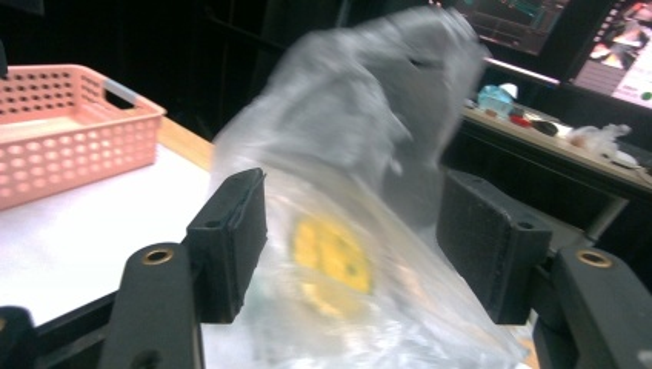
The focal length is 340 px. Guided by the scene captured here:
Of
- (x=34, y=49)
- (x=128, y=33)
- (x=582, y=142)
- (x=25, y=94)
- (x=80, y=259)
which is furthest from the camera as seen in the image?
(x=128, y=33)

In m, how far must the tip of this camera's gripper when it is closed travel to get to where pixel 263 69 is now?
1.445

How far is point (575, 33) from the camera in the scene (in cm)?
120.6

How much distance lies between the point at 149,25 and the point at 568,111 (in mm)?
1705

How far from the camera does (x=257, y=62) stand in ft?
4.667

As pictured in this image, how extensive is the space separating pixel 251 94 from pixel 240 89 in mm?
52

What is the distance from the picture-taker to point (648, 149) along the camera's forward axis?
3.834 ft

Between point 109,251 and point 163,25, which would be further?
point 163,25

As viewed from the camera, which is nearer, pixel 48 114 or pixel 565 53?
pixel 48 114

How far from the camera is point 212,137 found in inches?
62.46

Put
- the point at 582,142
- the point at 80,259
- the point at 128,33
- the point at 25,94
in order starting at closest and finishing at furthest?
the point at 80,259 → the point at 25,94 → the point at 582,142 → the point at 128,33

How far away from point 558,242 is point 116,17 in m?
2.039

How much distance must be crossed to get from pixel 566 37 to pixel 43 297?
160.3cm

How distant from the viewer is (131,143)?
44.5 centimetres

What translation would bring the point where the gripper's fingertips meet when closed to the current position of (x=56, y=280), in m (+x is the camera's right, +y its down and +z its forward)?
(-0.253, 0.081, 0.188)

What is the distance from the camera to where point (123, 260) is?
0.339m

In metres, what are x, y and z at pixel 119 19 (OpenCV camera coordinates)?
(-0.801, -0.641, 1.288)

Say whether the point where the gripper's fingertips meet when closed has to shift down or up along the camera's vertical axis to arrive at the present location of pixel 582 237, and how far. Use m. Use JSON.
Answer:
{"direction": "down", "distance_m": 0.215}

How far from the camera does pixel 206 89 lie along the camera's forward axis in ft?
4.895

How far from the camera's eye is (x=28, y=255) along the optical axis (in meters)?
0.316

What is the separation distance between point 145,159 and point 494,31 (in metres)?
1.388

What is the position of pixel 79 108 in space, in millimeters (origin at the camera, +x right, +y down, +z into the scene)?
(-406, -125, 547)

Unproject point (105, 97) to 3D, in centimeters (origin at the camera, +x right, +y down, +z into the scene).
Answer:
(-35.1, -13.8, 52.9)

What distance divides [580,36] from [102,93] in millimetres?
1498

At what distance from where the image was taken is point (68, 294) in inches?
11.52

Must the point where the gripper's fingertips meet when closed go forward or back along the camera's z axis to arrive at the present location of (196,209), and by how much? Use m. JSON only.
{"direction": "forward", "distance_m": 0.320}

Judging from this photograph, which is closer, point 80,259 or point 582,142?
point 80,259
